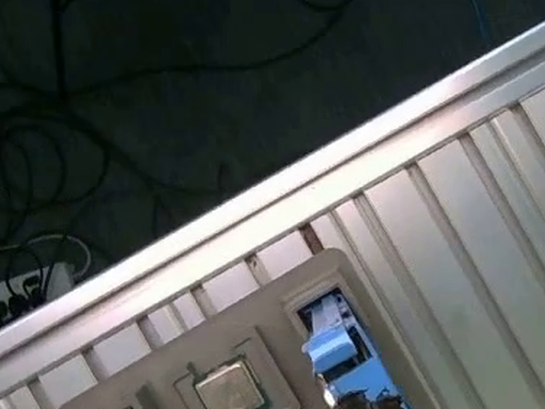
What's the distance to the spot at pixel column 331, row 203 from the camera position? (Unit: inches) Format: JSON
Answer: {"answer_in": 14}
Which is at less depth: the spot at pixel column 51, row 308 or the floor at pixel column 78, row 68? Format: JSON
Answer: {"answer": "spot at pixel column 51, row 308"}
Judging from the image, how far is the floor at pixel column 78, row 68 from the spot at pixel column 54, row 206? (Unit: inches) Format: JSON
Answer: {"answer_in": 11}
